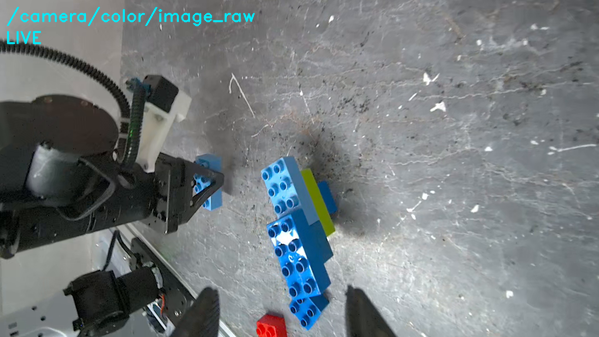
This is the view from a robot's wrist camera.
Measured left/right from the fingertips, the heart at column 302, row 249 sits 1.3 cm right.
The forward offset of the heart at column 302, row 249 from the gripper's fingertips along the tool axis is 10.8 cm.
